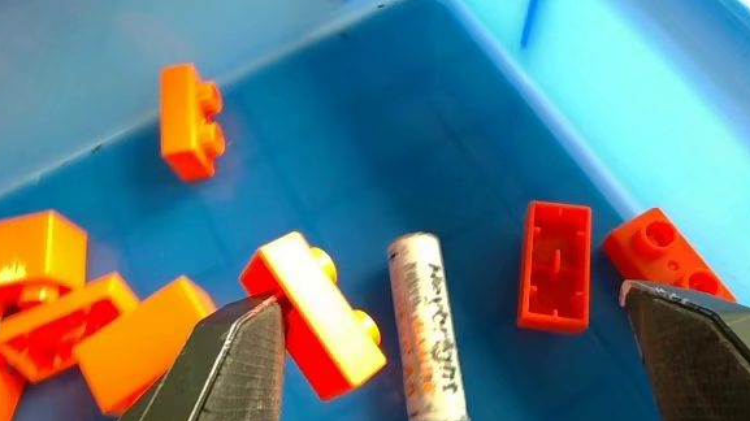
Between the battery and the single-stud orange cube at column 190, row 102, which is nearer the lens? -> The battery
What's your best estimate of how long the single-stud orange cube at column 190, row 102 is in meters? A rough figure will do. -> 0.04 metres
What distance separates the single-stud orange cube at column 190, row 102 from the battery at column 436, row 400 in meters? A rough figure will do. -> 0.11 metres
